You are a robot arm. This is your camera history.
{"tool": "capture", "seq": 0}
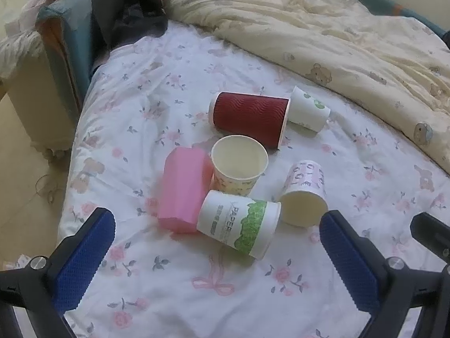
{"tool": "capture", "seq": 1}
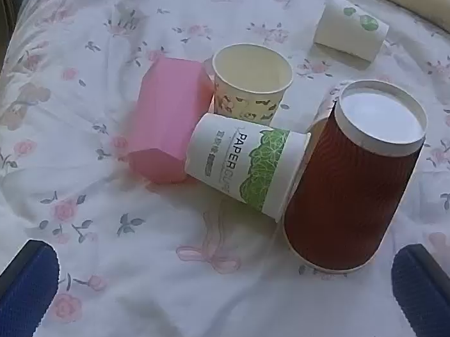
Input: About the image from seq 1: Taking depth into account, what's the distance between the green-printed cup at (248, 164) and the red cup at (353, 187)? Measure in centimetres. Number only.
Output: 8.0
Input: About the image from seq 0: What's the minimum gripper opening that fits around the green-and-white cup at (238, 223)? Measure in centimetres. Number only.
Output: 5.9
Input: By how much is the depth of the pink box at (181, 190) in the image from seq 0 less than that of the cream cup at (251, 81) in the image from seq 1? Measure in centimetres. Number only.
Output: 5.0
